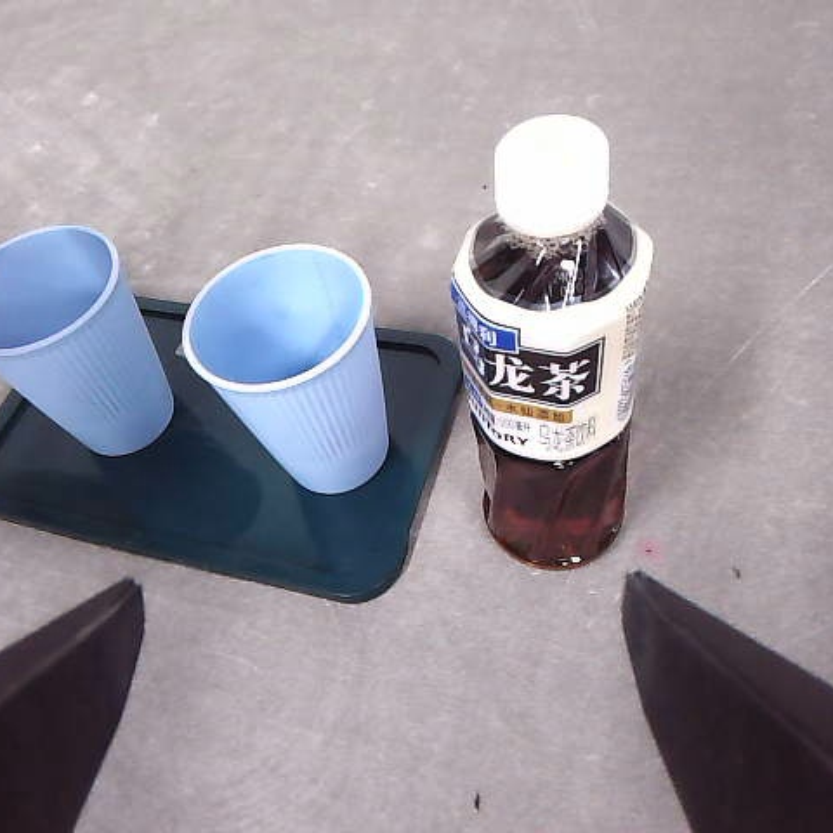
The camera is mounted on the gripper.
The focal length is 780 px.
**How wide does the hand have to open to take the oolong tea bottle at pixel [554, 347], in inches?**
approx. 2.2in

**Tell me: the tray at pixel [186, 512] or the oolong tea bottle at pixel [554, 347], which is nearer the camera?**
the oolong tea bottle

